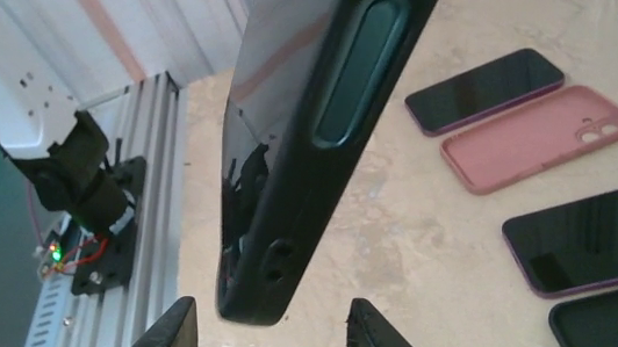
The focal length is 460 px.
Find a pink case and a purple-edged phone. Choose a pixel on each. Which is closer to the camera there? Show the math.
Pink case: pixel (568, 123), depth ≈ 41.5 cm
Purple-edged phone: pixel (581, 245), depth ≈ 33.7 cm
Comparison: 33.7 < 41.5
Answer: purple-edged phone
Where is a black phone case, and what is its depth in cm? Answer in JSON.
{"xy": [596, 329], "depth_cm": 30.0}
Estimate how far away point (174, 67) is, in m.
0.785
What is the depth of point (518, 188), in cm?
39.5
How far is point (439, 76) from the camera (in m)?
0.530
